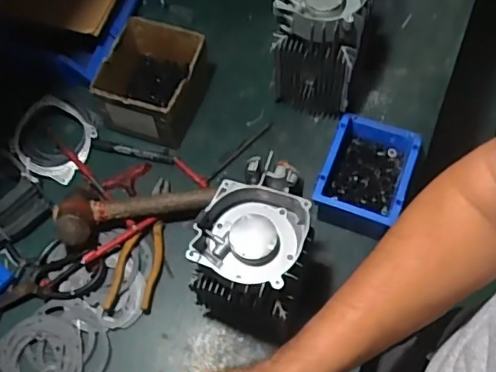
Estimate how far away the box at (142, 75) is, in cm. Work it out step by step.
Edge pixels: (170, 24), (133, 136)
True span ≈ 18.3 cm
Span in pixels = √((170 - 133)² + (136 - 24)²) = 118 px
Focal length ≈ 530 px
Depth = focal length × true span / span in pixels = 530 × 18.3 / 118 = 82.2 cm
